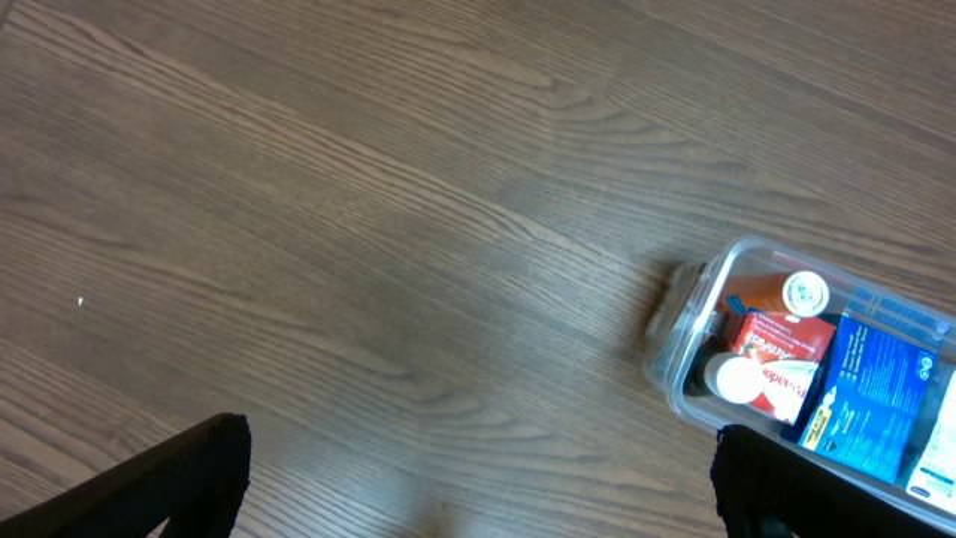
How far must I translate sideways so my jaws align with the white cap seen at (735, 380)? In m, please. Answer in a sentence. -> The side-to-side move that centers the gripper on the white cap seen at (735, 380) is 0.162m to the right.
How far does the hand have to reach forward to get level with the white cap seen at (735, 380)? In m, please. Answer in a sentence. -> Along the gripper's pointing direction, the white cap seen at (735, 380) lies ahead of the fingertips by 0.174m.
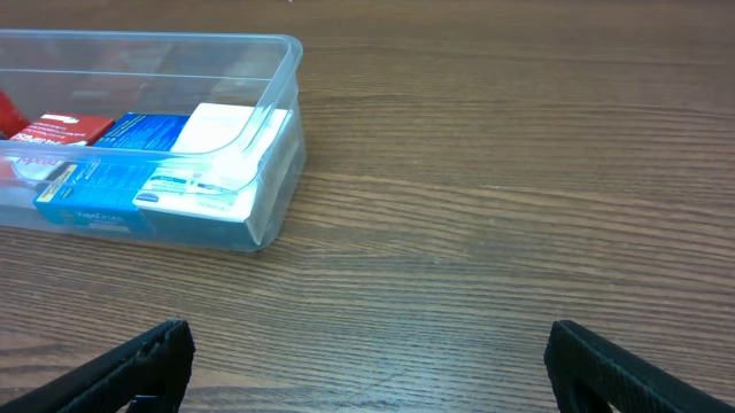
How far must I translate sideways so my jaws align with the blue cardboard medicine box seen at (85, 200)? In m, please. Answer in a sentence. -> The side-to-side move that centers the gripper on the blue cardboard medicine box seen at (85, 200) is 0.190m to the left.
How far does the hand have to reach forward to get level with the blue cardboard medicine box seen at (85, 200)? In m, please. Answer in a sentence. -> Along the gripper's pointing direction, the blue cardboard medicine box seen at (85, 200) lies ahead of the fingertips by 0.156m.
